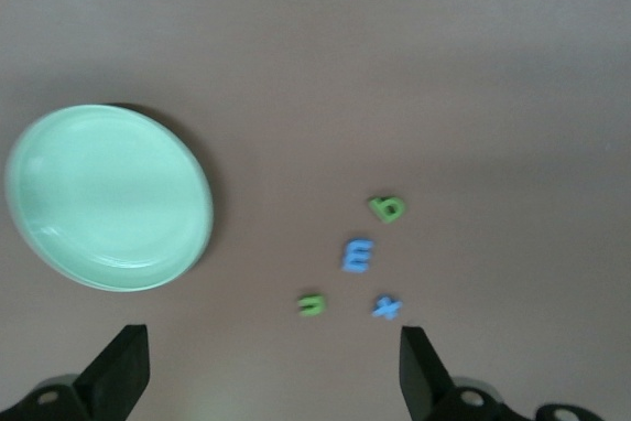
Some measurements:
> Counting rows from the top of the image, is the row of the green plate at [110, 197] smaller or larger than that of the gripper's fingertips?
Smaller
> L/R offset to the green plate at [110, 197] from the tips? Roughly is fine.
0.19 m left
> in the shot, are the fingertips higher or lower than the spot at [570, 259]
Lower
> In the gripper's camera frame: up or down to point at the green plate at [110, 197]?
Up
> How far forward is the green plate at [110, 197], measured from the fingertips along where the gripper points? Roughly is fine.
0.28 m
